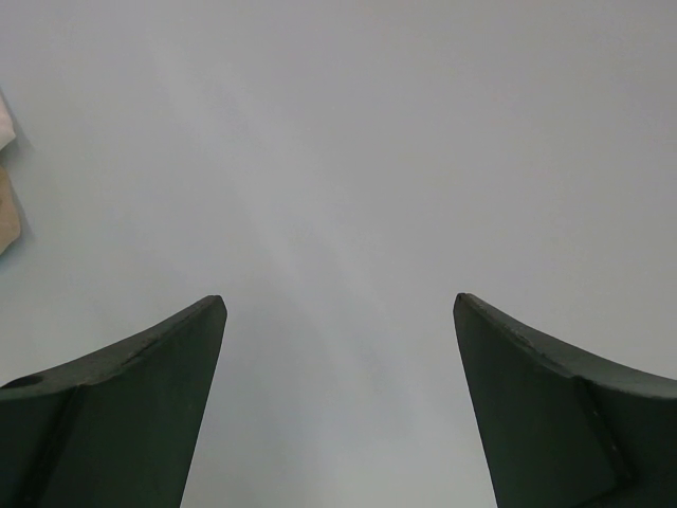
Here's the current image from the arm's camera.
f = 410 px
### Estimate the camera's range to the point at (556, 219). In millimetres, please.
315 mm

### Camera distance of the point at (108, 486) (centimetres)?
8 cm

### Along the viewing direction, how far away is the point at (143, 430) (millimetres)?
90 mm

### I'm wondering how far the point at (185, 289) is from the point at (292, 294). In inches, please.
3 in

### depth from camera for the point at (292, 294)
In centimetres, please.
30 cm

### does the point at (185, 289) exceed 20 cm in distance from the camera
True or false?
True

